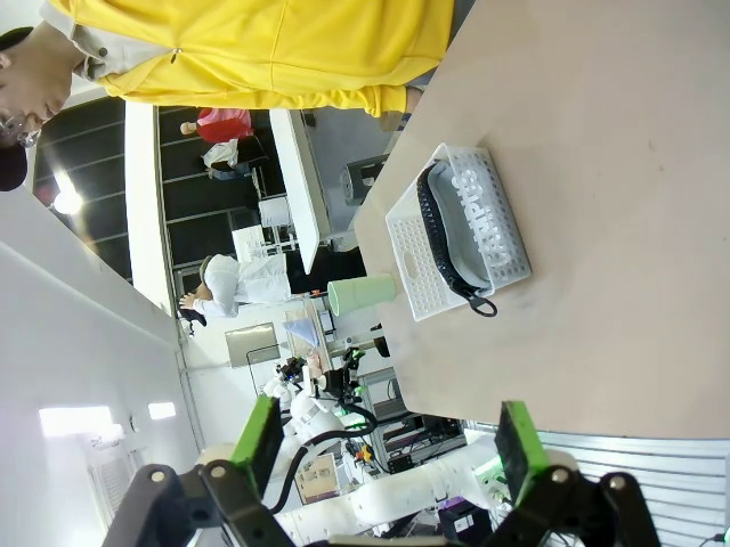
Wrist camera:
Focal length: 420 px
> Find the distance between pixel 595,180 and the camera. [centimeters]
37.7 centimeters
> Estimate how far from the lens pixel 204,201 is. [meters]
4.538 meters
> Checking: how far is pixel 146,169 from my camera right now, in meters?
4.274 meters
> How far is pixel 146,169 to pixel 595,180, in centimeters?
490.8 centimeters
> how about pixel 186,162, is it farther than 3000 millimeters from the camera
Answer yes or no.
yes
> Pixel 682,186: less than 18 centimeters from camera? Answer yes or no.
no
